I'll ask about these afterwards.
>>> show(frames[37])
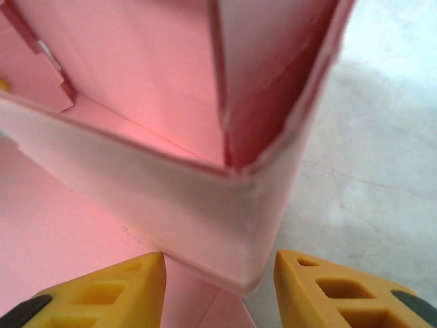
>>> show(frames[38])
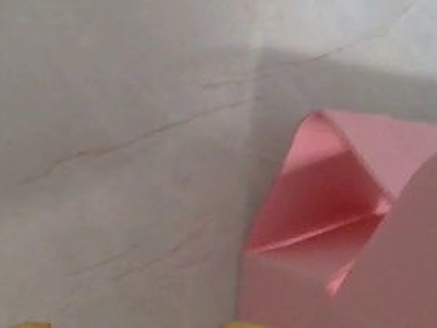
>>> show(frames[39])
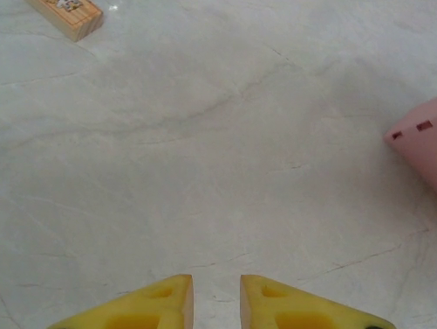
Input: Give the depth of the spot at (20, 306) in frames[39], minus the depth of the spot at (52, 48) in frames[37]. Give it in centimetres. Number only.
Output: 5.6
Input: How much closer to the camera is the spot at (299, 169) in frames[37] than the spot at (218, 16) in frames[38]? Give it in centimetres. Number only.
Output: 3.3
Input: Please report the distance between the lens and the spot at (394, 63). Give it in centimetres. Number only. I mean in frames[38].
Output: 20.8
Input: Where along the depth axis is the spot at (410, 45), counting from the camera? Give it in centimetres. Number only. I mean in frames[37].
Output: 16.0
